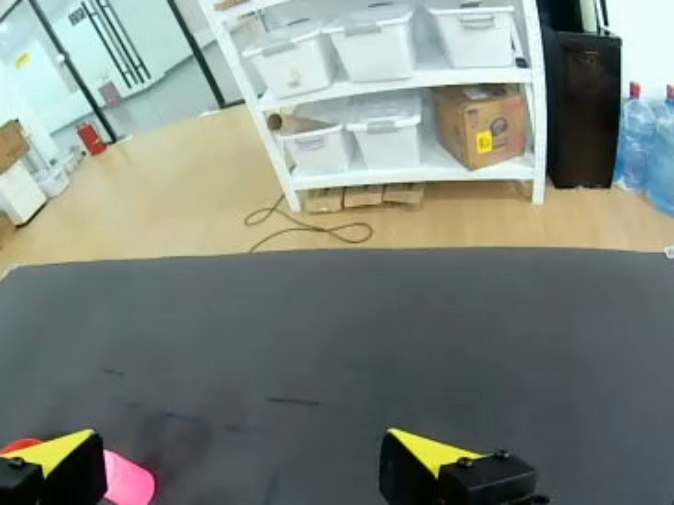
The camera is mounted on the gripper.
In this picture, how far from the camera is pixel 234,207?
Roughly 6.4 feet from the viewpoint.

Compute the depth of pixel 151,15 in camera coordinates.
Roughly 9.0 feet.

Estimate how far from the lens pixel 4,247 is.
Roughly 9.2 feet from the viewpoint.

